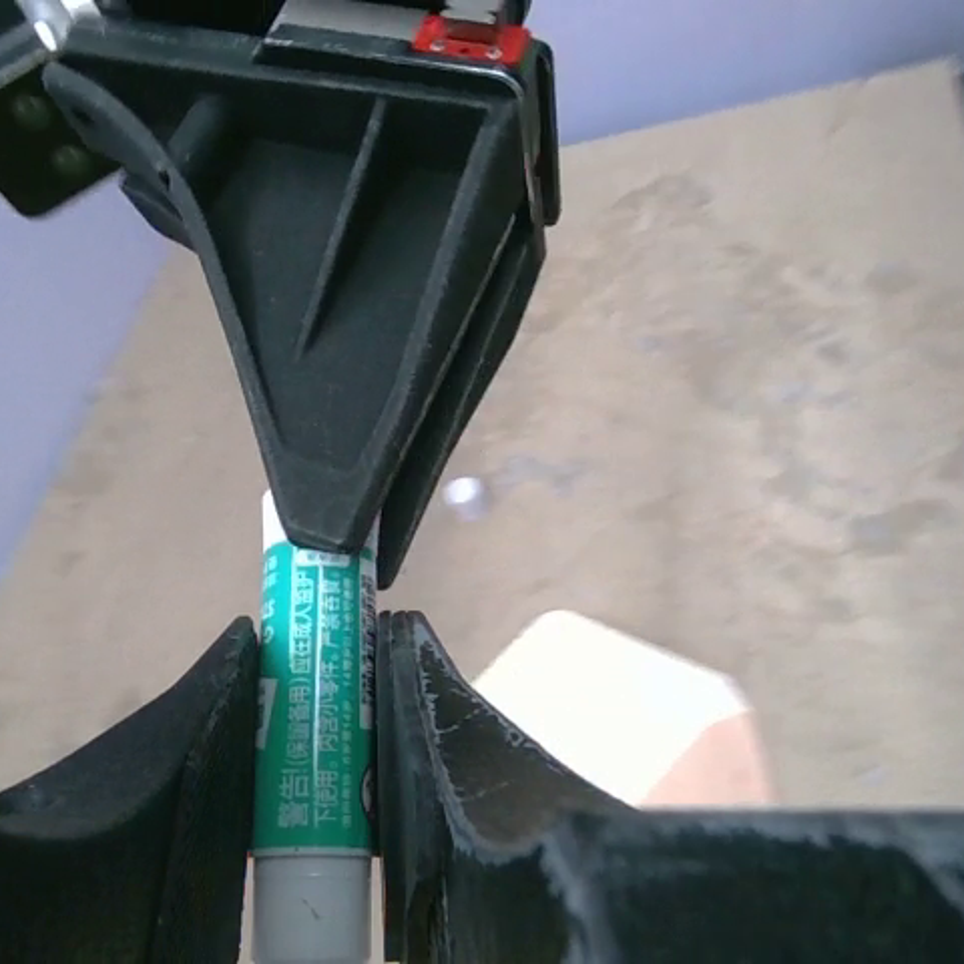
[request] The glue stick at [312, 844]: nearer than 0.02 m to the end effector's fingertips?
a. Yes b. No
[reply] b. No
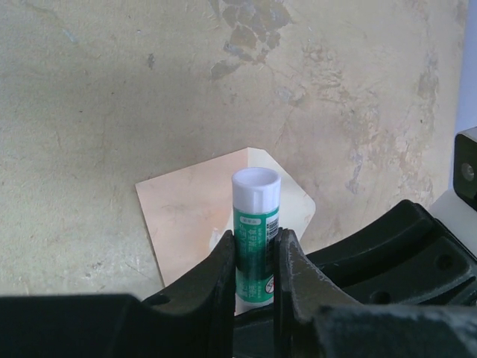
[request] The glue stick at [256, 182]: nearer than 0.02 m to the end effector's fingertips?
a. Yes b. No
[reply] b. No
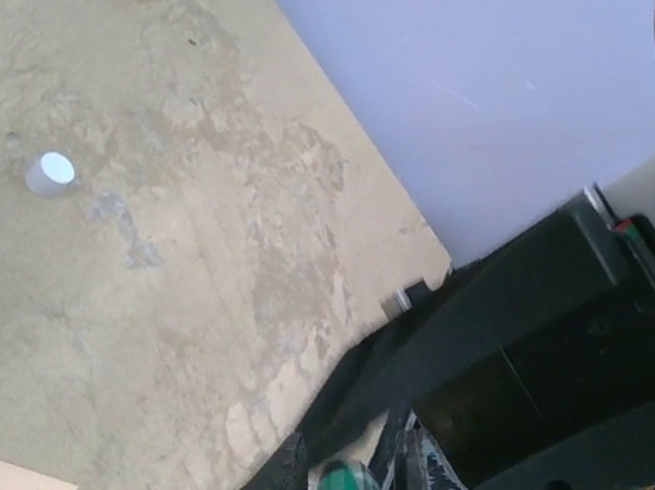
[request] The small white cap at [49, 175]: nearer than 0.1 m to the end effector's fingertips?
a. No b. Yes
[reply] a. No
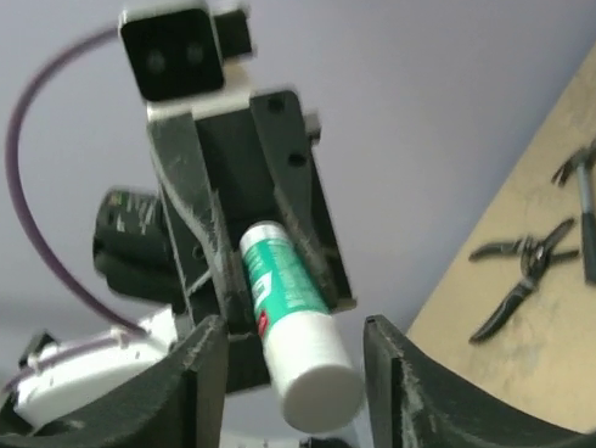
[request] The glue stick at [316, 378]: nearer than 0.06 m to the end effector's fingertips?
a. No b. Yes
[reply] b. Yes
